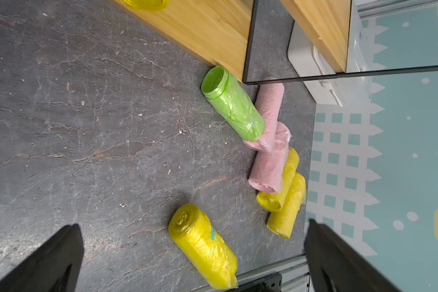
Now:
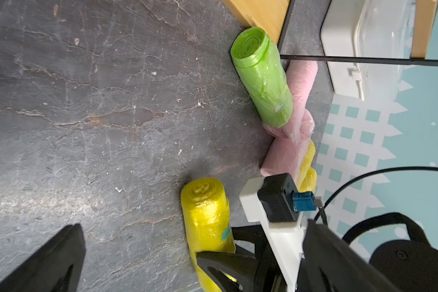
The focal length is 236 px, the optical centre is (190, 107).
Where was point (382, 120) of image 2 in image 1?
[364, 121]
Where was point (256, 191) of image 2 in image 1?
moved
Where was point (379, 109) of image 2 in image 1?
[360, 111]
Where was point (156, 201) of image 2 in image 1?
[154, 213]
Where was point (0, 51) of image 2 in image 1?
[36, 118]
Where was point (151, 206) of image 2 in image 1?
[150, 218]
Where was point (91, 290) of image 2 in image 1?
[108, 288]
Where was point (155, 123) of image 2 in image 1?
[146, 151]
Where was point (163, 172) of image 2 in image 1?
[157, 190]
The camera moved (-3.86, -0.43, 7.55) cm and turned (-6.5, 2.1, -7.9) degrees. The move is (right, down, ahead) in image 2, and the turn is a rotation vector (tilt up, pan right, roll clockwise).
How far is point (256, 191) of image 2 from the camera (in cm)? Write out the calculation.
Match in image 1: it moved, so can't triangulate
Depth ~ 21.8 cm
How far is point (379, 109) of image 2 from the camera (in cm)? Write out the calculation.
Match in image 1: (360, 111)
Lens distortion: small
Corrected for the turn = (360, 111) rotated by (6.5, -2.1, 7.9) degrees = (347, 107)
Shift in x = 347 - 379 = -32 px
Pixels from centre = 347 - 190 = 157 px
Depth = (focal length * move right - pixels from centre * move ahead) / shift = (236 * (-3.86) - 157 * 7.55) / (-32) = (-910.96 - 1185.35) / (-32) = -2096.31 / (-32) = 65.5 cm
